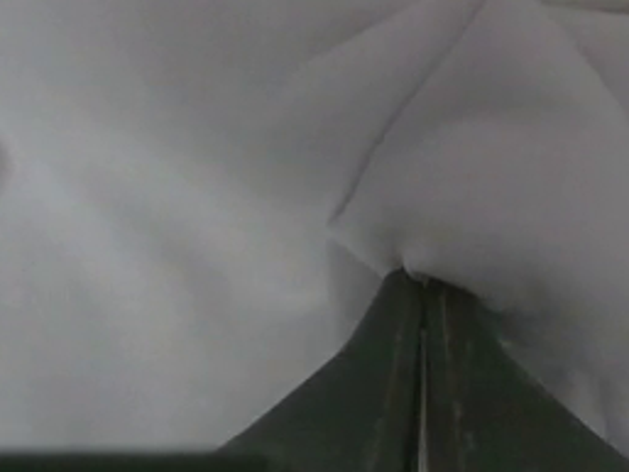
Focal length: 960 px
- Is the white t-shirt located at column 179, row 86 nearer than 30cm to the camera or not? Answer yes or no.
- yes
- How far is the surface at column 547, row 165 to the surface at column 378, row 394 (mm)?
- Roughly 67mm.
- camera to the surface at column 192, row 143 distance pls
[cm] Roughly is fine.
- Maybe 16cm.
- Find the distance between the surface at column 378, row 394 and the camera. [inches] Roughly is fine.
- That's 4in.
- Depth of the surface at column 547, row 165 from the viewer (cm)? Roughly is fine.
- Around 15cm.
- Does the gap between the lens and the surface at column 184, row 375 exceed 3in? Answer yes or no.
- yes
